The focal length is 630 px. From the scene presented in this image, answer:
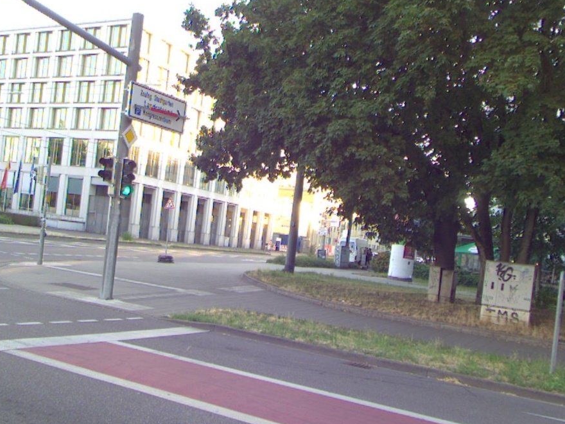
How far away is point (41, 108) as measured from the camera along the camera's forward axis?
7354 centimetres

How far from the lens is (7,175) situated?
6643 cm

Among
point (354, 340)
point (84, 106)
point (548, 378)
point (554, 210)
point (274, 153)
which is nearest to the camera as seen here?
point (548, 378)

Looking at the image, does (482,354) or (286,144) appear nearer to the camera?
(482,354)

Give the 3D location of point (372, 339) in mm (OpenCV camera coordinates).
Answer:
(1764, 2436, 12686)

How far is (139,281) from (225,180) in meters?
3.97

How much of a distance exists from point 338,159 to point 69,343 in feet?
26.0

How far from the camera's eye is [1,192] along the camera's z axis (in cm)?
7564

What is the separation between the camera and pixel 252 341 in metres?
11.3

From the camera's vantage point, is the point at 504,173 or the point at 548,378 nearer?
the point at 548,378

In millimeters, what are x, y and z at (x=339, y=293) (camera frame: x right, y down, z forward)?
(1812, 2529, 20618)

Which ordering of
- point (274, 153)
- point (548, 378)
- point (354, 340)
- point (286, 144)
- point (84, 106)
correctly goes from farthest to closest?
point (84, 106) → point (274, 153) → point (286, 144) → point (354, 340) → point (548, 378)

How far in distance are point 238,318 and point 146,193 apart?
209ft

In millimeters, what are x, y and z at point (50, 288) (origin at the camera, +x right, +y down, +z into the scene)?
(-5759, 1825, 15148)

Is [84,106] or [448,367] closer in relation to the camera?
[448,367]

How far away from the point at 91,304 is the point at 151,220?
6162 cm

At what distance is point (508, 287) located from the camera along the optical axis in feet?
53.3

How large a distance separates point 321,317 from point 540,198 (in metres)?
5.55

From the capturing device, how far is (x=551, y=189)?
12.8 m

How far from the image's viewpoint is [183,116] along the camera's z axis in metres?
15.6

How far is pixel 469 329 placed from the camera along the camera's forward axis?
15.5 meters

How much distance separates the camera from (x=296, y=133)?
16.5 m

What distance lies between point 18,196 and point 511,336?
6965 centimetres
